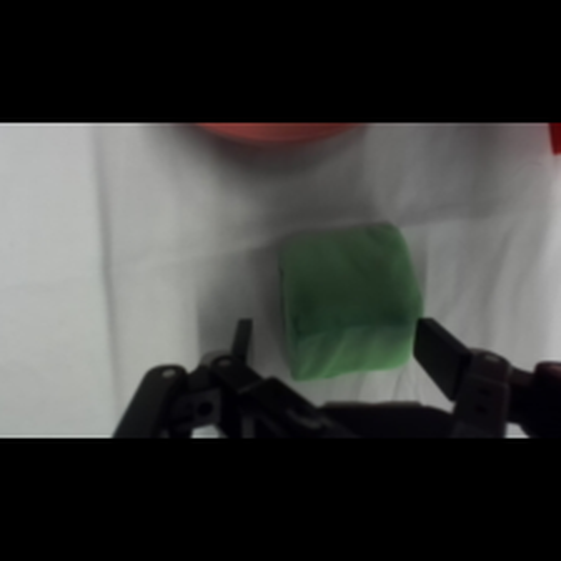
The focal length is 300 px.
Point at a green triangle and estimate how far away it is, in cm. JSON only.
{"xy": [346, 301], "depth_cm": 16.5}
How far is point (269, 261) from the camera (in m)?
0.206
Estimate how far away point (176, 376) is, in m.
0.099
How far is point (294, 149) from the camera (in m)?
0.198
